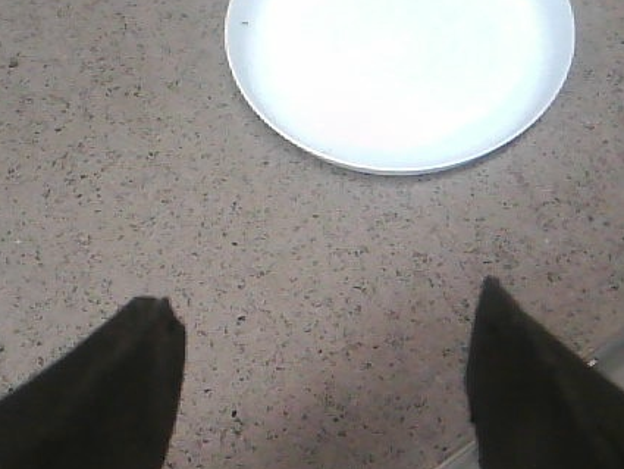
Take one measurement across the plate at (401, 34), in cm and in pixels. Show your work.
Actual span ~ 18.2 cm
Edges: (225, 36), (573, 36)
Apparent span = 573 - 225 = 348 px
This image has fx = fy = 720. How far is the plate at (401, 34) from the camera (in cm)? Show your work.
Distance from the camera = focal length * actual span / apparent span = 720 * 18.2 / 348 = 37.7 cm
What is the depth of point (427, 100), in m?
0.374
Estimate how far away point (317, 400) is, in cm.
31.0
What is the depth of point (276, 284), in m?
0.335
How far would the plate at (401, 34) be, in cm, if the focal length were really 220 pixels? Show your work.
Distance from the camera = focal length * actual span / apparent span = 220 * 18.2 / 348 = 11.5 cm
